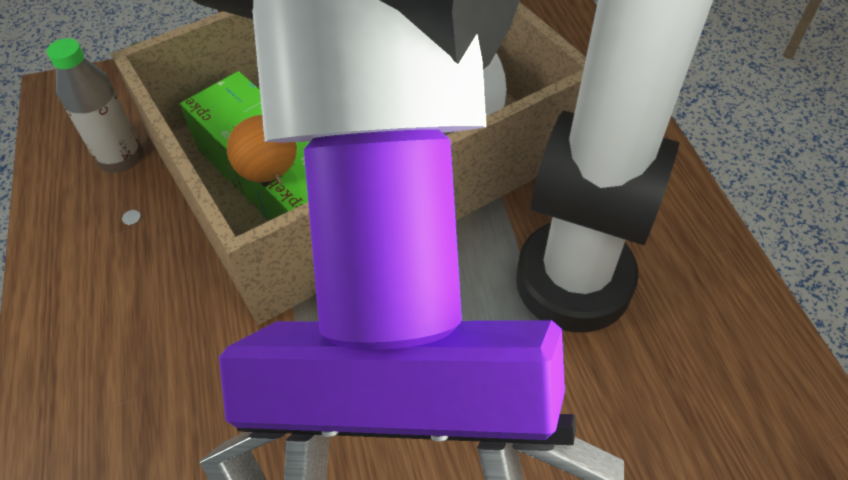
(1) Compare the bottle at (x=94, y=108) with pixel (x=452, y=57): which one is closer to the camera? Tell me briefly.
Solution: Looks like pixel (x=452, y=57).
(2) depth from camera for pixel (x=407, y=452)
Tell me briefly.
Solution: 0.606 m or so.
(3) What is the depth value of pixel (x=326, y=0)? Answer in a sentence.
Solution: The depth is 0.178 m.
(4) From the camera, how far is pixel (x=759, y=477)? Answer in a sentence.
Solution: It's roughly 0.588 m from the lens.
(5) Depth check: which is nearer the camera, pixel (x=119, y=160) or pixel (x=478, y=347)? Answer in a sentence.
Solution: That would be pixel (x=478, y=347).
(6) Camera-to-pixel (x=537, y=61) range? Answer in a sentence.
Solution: Pixel (x=537, y=61) sits about 0.773 m away.
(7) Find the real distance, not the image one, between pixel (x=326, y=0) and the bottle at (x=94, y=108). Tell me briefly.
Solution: Close to 0.631 m.
